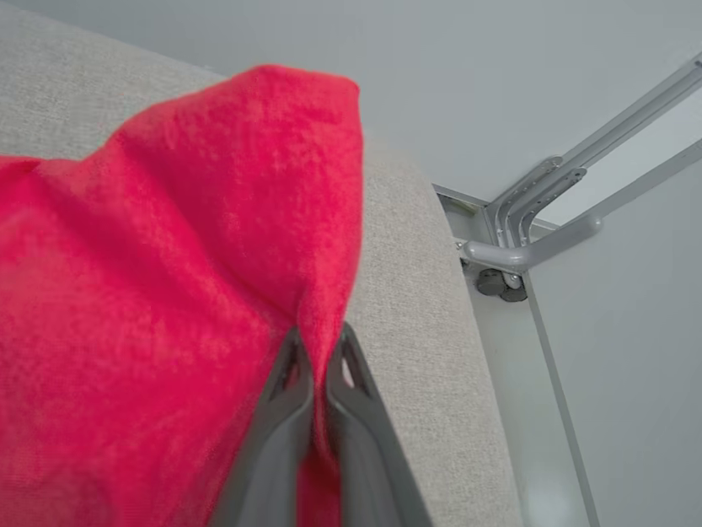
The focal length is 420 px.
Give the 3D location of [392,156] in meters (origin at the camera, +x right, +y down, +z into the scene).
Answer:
(0.033, -0.088, 0.357)

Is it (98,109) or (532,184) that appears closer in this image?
(98,109)

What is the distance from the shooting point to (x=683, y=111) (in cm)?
75.2

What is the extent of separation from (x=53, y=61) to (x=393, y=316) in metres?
0.235

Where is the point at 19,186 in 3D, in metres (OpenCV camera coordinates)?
(-0.120, -0.028, 0.142)

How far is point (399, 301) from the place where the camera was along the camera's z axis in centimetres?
26.0

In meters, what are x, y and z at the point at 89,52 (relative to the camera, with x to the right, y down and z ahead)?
(-0.151, -0.122, 0.235)

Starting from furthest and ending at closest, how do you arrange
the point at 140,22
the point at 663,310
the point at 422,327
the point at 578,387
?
the point at 578,387 → the point at 663,310 → the point at 140,22 → the point at 422,327

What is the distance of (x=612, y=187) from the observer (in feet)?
2.976

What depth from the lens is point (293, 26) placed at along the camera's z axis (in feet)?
1.884

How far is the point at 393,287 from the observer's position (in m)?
0.263

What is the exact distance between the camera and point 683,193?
661 mm

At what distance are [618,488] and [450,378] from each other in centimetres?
47.7

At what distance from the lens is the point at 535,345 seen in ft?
2.846

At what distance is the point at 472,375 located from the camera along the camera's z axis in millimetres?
263

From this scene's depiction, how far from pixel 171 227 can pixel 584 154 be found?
0.886 metres

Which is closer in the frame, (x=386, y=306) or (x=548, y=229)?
(x=386, y=306)

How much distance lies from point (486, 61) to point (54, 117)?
61.9 cm

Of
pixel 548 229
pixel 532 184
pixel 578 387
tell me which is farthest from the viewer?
pixel 548 229

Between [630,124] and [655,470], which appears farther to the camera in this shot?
[630,124]

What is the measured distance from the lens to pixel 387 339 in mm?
237

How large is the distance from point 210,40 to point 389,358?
1.770ft

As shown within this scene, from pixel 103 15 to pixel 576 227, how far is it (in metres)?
0.810
